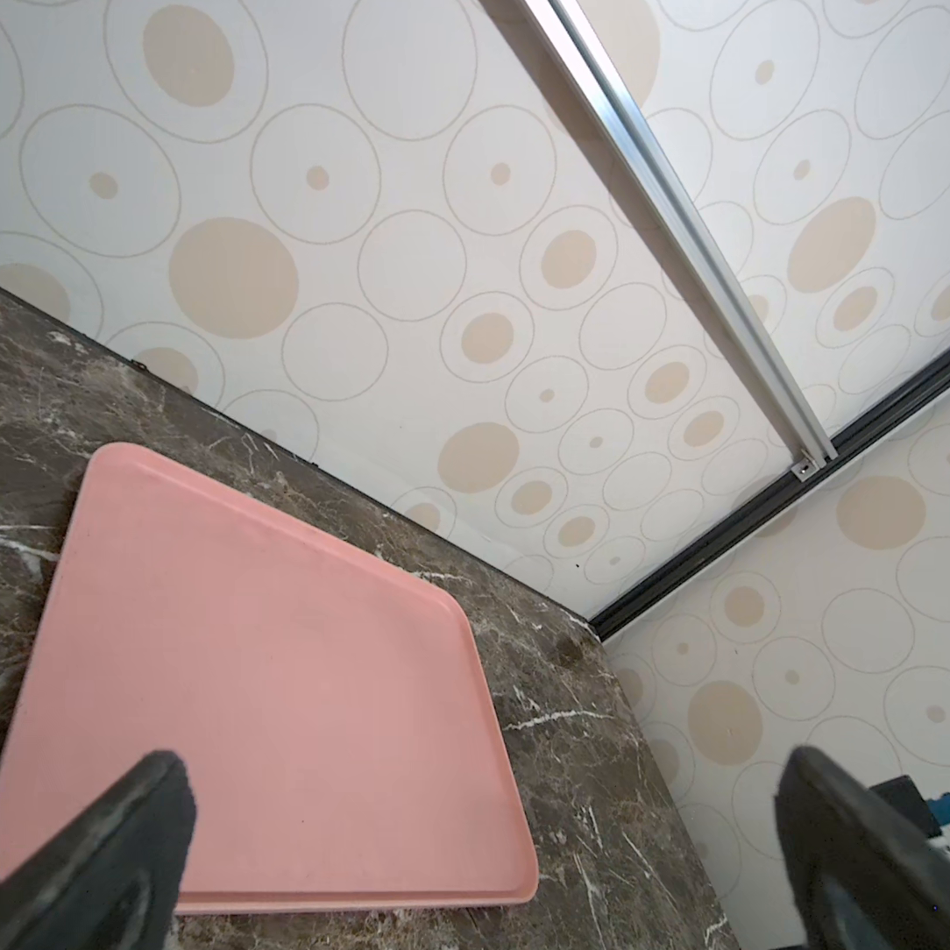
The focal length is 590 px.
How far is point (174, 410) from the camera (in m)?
0.496
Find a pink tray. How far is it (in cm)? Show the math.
Pixel: (237, 643)
Opposite edges: (243, 911), (349, 545)
Size in the image = √((349 − 243)² + (911 − 545)²) = 381 px
Physical size ≈ 27.6 cm
Depth = focal length × physical size ÷ size in the image = 590 × 27.6 ÷ 381 = 42.7 cm
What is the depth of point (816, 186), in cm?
60.8
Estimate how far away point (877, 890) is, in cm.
7.1
